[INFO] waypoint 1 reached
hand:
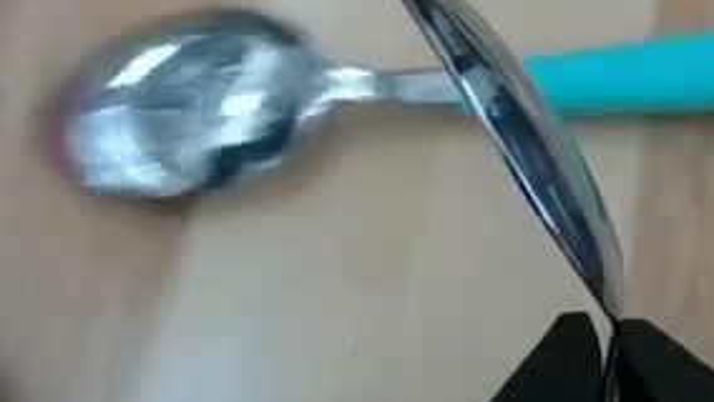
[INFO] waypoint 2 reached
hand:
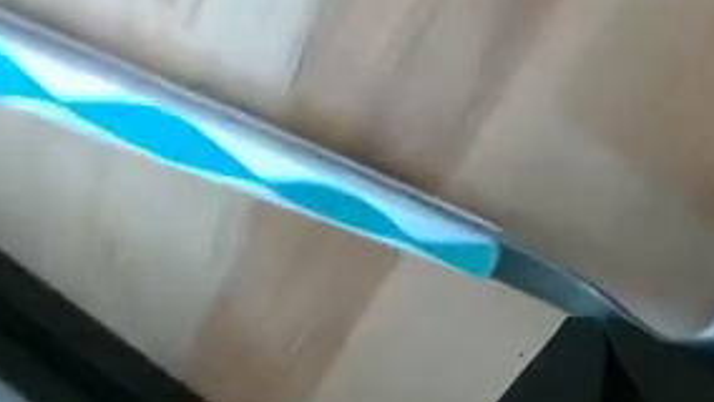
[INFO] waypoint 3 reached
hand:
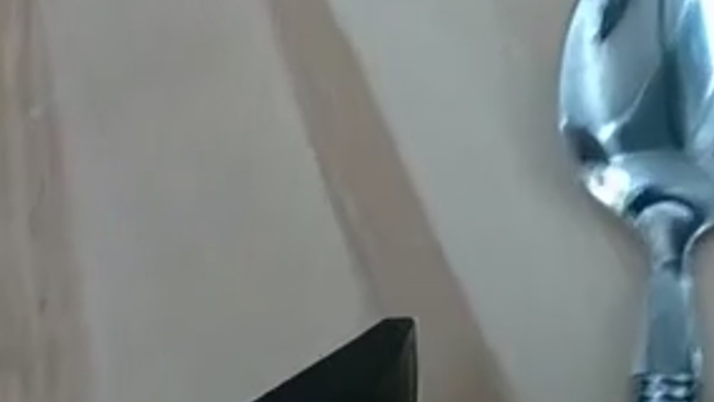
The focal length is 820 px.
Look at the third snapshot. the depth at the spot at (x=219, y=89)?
6.4 in
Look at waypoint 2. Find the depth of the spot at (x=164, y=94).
4.8 in
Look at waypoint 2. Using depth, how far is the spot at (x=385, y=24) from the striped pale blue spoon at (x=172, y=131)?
1.5 in
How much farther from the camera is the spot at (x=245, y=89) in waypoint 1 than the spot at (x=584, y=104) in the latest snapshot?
1.6 in
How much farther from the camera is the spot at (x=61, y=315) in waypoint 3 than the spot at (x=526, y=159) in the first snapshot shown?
1.4 in
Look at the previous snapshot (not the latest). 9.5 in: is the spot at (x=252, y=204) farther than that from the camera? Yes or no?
no
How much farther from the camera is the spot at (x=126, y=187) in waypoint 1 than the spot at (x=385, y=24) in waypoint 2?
2.6 in
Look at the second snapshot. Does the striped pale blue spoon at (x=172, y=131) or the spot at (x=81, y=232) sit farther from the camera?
the spot at (x=81, y=232)
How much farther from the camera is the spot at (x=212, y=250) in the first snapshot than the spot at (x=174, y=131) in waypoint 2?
1.7 in
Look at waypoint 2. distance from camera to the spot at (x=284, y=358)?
5.6 in
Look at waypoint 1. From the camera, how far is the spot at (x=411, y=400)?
6.1 in
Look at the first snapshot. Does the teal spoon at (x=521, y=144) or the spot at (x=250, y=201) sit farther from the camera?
the spot at (x=250, y=201)
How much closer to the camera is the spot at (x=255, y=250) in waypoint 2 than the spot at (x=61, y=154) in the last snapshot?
1.2 in
